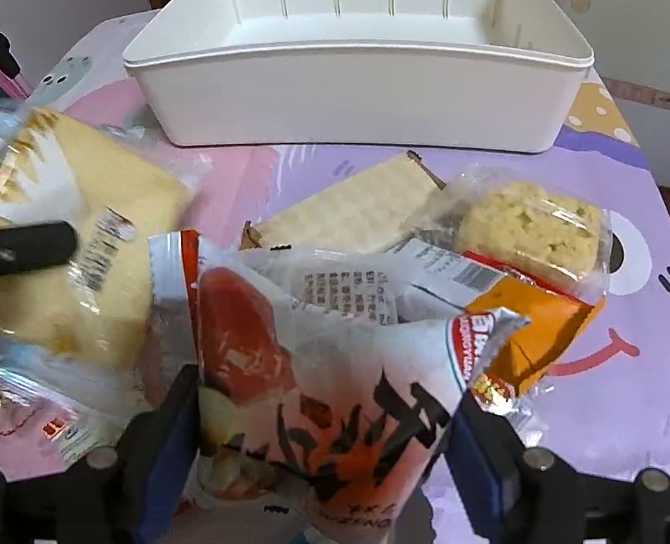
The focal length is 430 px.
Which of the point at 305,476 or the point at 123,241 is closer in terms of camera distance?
the point at 305,476

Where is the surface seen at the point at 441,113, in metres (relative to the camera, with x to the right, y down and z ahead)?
(0.070, -0.102, 0.259)

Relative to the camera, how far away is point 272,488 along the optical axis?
92 mm

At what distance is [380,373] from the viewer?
3.67 inches

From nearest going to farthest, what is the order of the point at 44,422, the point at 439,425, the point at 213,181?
the point at 439,425, the point at 44,422, the point at 213,181

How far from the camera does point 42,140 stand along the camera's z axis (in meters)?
0.149

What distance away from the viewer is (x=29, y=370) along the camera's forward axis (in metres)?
0.142

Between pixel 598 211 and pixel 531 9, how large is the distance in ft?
0.693

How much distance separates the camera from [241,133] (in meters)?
0.292

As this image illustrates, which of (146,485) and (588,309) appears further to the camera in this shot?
(588,309)

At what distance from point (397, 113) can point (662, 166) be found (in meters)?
1.297

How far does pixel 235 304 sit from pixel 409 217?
158mm

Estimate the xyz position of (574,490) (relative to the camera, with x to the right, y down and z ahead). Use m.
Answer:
(0.044, 0.040, 0.063)

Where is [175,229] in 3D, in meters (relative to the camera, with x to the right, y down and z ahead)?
(-0.082, -0.022, 0.210)

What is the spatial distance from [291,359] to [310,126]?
0.220m

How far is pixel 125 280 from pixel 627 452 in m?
0.262

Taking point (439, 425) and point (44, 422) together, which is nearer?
point (439, 425)

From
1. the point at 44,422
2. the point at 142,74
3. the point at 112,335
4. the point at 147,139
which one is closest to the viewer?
the point at 112,335

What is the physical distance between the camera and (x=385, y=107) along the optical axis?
0.853 feet

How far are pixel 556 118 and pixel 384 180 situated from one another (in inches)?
5.04

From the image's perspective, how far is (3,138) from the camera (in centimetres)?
14.0

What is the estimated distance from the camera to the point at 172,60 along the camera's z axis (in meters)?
0.231

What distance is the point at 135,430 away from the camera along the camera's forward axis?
8.2 centimetres
